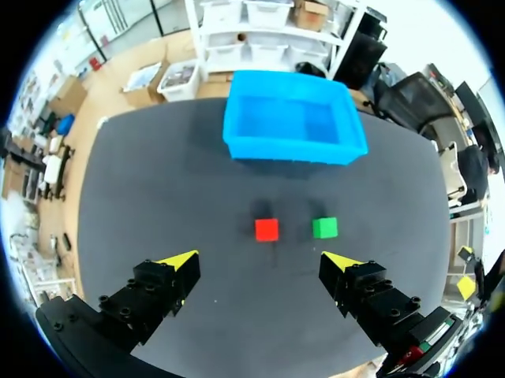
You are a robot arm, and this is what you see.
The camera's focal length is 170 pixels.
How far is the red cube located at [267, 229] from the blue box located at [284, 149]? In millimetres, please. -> I get 121 millimetres.
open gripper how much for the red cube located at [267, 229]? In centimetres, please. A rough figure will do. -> Close to 3 centimetres.
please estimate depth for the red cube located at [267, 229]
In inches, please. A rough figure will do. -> Roughly 9 inches.
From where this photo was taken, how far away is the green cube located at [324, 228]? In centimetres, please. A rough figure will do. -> It's about 24 centimetres away.
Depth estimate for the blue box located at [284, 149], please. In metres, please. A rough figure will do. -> About 0.24 metres.
